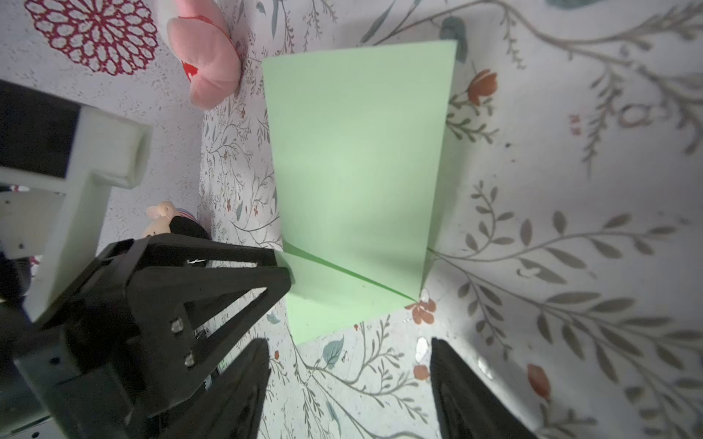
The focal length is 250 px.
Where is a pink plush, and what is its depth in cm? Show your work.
Pixel: (194, 29)
Edges: (177, 57), (229, 33)
Apparent size = sqrt((229 - 177)^2 + (57 - 33)^2) = 57 px
Real size: about 6.4 cm
Depth = focal length * real size / apparent size = 250 * 6.4 / 57 = 28.1 cm
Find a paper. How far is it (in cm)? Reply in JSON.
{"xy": [357, 104], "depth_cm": 11.2}
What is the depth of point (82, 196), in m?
0.106
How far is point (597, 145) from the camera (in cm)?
7.4
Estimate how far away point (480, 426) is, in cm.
6.1
